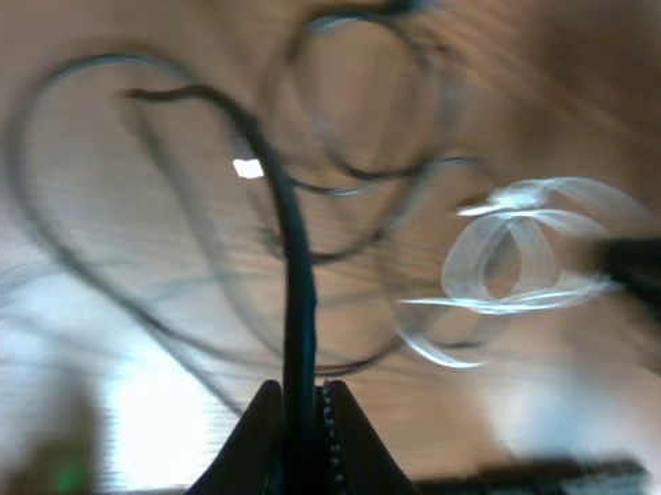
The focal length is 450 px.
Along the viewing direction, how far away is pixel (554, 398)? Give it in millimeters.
524
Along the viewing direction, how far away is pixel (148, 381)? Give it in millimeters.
317
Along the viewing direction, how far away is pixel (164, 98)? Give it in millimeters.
280
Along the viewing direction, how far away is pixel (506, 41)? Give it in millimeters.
384
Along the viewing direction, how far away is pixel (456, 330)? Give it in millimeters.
435
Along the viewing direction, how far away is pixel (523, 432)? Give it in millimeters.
516
